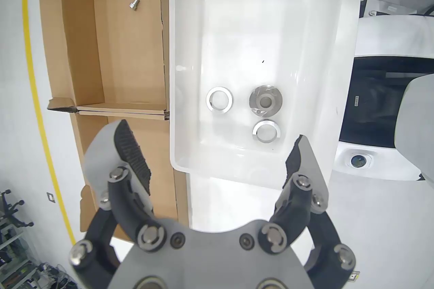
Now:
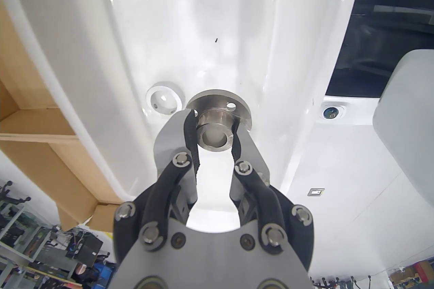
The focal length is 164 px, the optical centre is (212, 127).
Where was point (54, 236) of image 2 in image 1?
[37, 275]
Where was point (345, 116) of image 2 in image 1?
[373, 166]
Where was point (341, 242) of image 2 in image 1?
out of view
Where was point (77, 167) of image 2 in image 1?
hidden
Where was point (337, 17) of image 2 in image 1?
[344, 48]
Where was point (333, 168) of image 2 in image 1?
[368, 245]
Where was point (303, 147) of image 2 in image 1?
[331, 155]
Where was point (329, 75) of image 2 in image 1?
[345, 88]
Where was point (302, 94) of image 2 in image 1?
[326, 102]
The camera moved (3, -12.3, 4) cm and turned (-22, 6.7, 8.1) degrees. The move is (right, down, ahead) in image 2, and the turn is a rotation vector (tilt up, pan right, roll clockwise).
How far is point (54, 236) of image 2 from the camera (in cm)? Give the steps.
Same point in image 1: (37, 275)
Lens distortion: too large to triangulate
Depth by eye ≈ 306.2 cm
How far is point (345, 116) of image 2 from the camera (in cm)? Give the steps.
Same point in image 1: (373, 166)
Lens distortion: too large to triangulate
Depth by eye ≈ 58.2 cm
